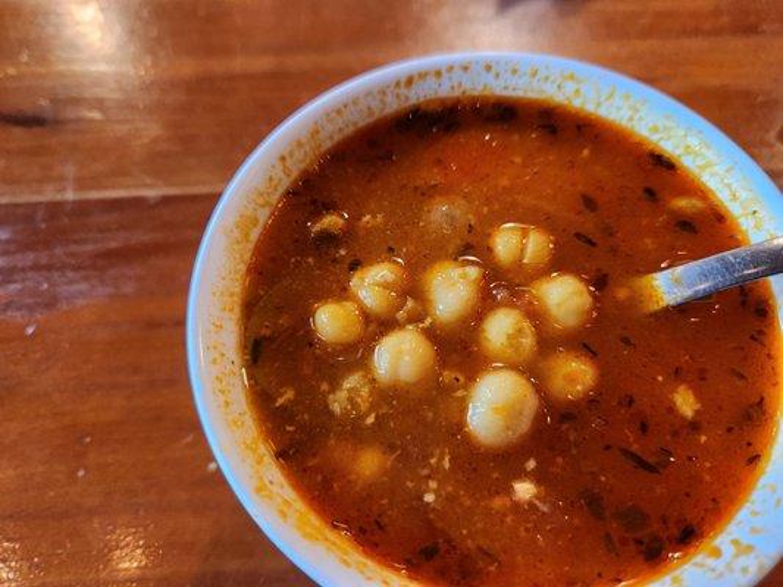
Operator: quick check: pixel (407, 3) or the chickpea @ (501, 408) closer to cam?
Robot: the chickpea @ (501, 408)
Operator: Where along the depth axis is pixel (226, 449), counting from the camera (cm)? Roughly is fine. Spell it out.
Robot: nineteen centimetres
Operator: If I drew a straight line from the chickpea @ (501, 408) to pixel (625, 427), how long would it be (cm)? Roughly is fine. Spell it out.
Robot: two centimetres
